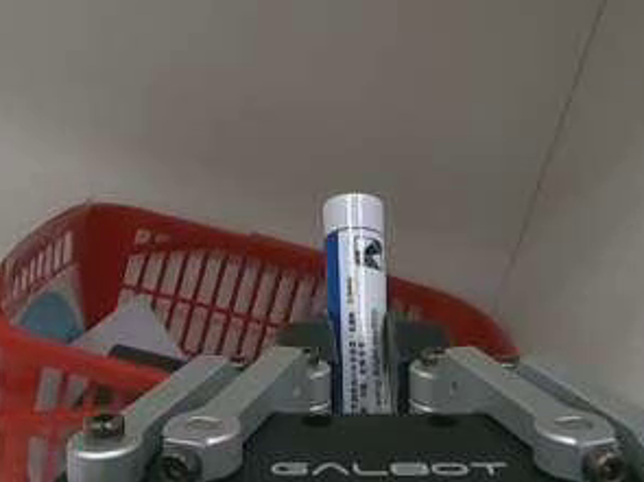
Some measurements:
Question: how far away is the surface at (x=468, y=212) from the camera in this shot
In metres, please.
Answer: 0.505 meters.

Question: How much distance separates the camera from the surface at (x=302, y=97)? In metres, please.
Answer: 0.485 meters.

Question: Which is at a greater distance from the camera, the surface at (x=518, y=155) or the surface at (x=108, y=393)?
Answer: The surface at (x=518, y=155).

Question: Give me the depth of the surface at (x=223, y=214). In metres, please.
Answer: 0.509 meters.

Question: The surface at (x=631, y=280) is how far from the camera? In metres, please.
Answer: 0.340 meters.

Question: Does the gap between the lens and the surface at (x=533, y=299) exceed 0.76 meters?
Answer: No.

